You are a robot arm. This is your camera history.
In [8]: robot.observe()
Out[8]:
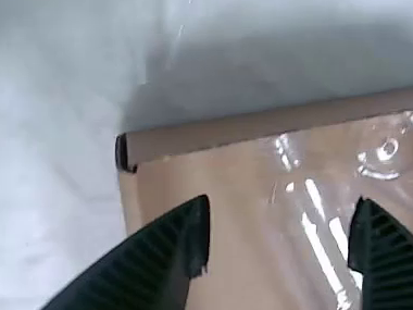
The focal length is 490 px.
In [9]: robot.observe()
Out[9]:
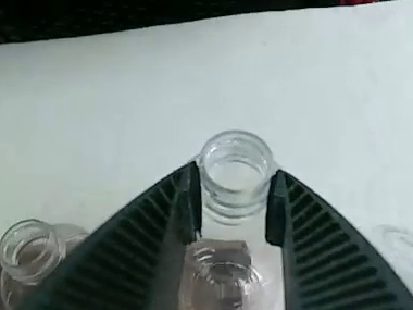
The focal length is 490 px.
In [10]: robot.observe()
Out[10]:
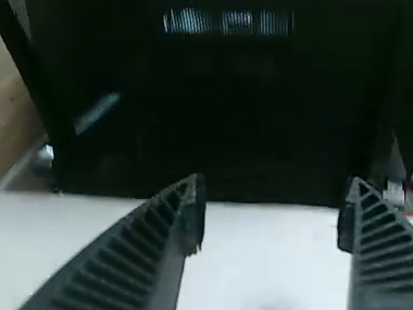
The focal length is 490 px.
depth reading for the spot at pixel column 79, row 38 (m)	0.503
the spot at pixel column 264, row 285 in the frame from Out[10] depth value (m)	0.329
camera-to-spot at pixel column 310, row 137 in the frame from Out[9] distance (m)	0.315
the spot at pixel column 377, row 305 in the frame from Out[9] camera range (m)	0.086
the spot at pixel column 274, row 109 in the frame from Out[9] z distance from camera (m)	0.331
